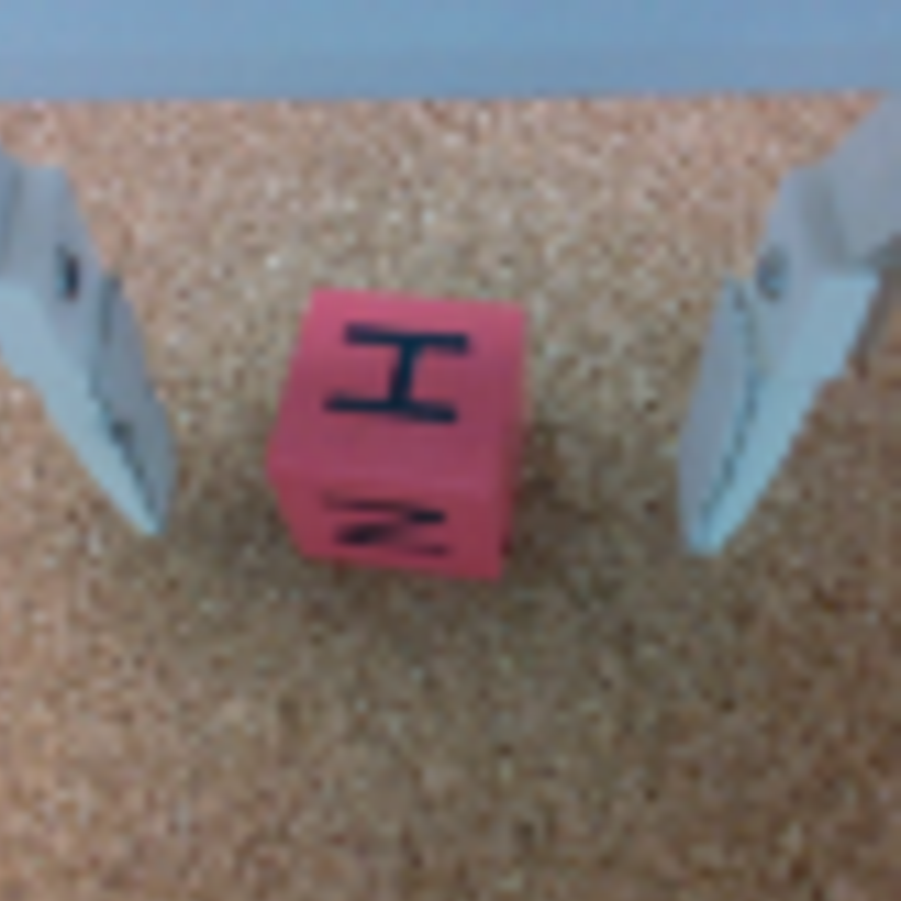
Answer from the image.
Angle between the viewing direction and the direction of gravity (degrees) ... 30°
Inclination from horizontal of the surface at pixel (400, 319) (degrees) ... 1°
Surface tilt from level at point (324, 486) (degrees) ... 84°
